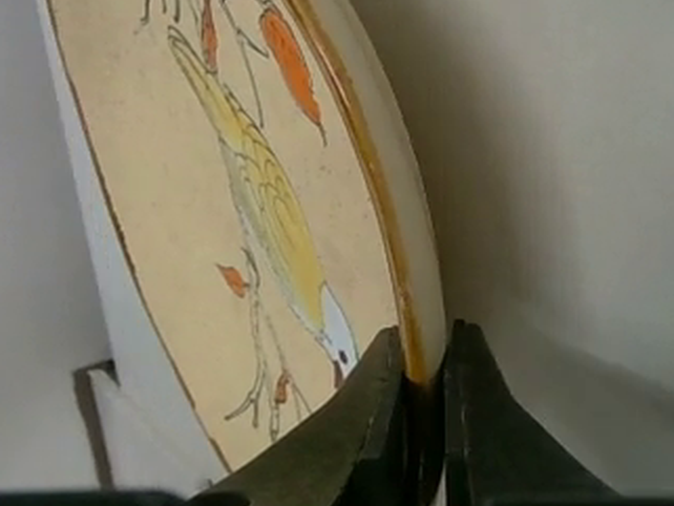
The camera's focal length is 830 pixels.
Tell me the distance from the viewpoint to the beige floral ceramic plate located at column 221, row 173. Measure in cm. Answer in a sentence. The z-distance from the camera to the beige floral ceramic plate located at column 221, row 173 is 21.4 centimeters.
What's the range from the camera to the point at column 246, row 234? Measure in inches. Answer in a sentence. Along the camera's viewing axis, the point at column 246, row 234 is 8.3 inches out.
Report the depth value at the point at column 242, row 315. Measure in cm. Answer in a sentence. From where the picture was taken, the point at column 242, row 315 is about 23.1 centimeters away.
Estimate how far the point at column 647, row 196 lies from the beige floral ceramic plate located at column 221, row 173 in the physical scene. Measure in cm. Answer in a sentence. Between the beige floral ceramic plate located at column 221, row 173 and the point at column 647, row 196, the distance is 12.4 centimeters.
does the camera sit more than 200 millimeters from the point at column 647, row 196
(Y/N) N
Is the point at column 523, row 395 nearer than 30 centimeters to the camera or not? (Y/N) Y
